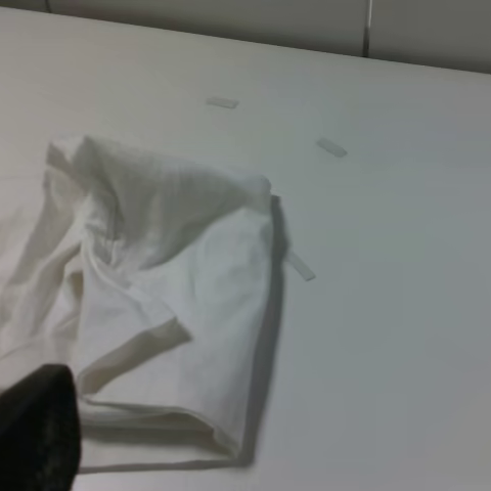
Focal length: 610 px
Tell me the width of the cloth at (137, 285) in the real world.
[a] 0.19 m
[b] 0.12 m
-> a
